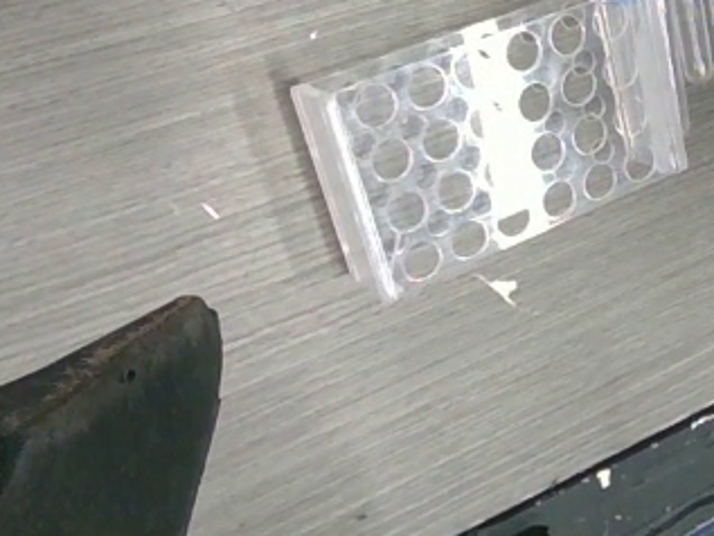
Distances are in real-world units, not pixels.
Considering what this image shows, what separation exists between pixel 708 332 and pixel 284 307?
0.669 ft

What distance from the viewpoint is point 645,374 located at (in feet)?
1.414

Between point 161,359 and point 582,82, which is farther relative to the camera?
point 582,82

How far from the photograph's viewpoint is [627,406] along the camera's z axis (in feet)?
1.419

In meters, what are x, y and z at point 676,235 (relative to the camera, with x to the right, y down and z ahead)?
(0.142, -0.014, 0.417)

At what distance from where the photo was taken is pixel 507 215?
0.357 metres

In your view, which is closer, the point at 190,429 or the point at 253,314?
the point at 190,429

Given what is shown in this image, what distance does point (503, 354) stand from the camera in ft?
1.316

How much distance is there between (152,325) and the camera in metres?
0.135

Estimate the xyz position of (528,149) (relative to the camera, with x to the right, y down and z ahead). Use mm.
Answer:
(66, -45, 364)

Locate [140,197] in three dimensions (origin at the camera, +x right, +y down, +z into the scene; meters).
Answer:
(-0.069, -0.024, 0.335)

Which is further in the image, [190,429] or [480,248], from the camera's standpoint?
[480,248]

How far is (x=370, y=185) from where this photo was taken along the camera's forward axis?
33.9 centimetres

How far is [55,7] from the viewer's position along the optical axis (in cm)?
31.0

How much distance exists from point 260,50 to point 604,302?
0.183 metres

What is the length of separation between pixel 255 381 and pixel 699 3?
0.757ft

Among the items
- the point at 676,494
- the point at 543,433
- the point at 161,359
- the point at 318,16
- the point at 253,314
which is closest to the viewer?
the point at 161,359

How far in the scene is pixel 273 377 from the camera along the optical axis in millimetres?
369

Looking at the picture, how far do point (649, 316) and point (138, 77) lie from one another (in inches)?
9.38

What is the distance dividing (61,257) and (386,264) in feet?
0.339

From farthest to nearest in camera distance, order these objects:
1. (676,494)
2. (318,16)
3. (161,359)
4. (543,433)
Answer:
(676,494)
(543,433)
(318,16)
(161,359)

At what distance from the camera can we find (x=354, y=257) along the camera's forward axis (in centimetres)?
35.0

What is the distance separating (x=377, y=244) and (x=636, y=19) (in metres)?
0.141
